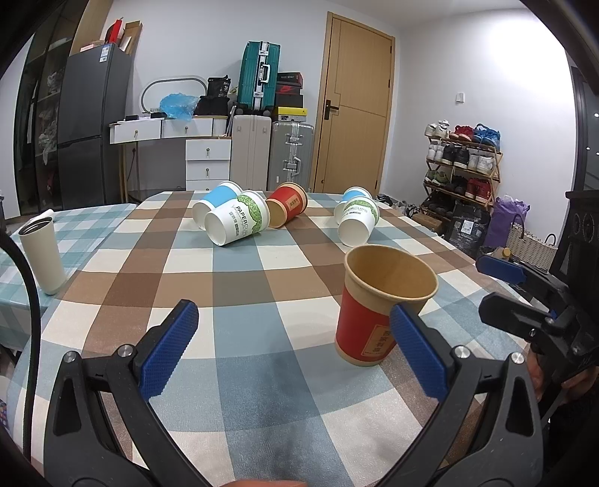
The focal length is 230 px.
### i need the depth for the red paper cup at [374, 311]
Depth: 13 cm.

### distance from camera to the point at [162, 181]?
I'd say 187 cm.

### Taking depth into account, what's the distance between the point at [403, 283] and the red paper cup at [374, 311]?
approx 6 cm

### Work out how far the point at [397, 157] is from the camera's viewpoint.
It's 246 cm away.

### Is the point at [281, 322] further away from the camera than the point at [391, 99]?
nope

